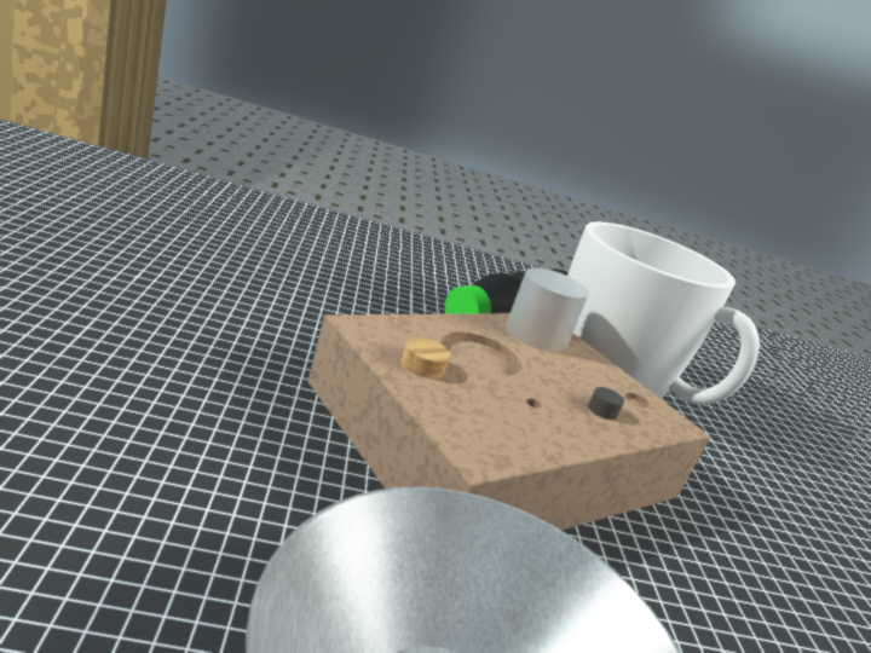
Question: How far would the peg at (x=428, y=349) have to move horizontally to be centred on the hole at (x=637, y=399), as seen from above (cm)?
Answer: 12 centimetres.

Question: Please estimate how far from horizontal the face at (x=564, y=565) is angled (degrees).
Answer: 48°.

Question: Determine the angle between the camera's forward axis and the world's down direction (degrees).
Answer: 66°.

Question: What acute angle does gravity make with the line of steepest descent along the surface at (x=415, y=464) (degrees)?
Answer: 0°.

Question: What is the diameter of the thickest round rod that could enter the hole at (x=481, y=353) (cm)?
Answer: 4 centimetres.

